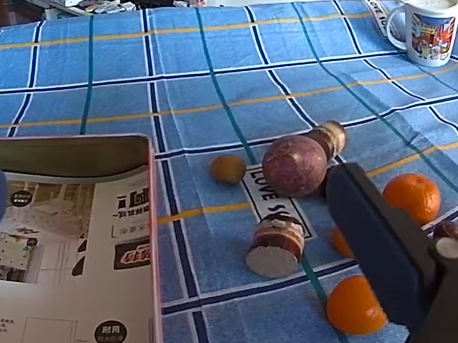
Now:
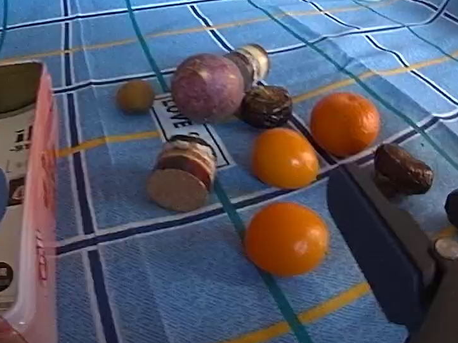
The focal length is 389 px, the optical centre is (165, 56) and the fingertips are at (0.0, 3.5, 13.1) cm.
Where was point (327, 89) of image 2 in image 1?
[396, 164]
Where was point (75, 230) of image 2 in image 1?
[180, 293]
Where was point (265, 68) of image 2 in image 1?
[343, 144]
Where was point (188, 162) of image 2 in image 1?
[285, 240]
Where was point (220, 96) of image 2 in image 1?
[308, 176]
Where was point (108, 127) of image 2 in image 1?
[204, 197]
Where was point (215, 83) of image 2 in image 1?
[304, 164]
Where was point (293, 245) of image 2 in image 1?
[366, 311]
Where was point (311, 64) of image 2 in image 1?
[382, 138]
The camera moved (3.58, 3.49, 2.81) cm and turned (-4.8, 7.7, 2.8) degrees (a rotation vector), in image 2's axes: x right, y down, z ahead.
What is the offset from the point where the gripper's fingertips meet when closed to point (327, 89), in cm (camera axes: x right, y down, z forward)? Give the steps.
Match in image 1: (396, 164)
Lens distortion: too large to triangulate
Depth by eye ≈ 29.7 cm
Right of the camera ≈ 13.2 cm
Down from the camera ≈ 2.7 cm
Offset = (right, down, depth) − fingertips = (13.2, 2.7, 29.7) − (0.0, 3.5, 13.1) = (13.2, -0.8, 16.6) cm
Between the fingers? no
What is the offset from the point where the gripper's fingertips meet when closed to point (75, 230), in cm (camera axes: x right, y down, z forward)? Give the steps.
Match in image 1: (180, 293)
Lens distortion: too large to triangulate
Depth by eye ≈ 19.1 cm
Right of the camera ≈ -4.8 cm
Down from the camera ≈ 9.4 cm
Offset = (right, down, depth) − fingertips = (-4.8, 9.4, 19.1) − (0.0, 3.5, 13.1) = (-4.8, 5.9, 6.0) cm
Between the fingers? no
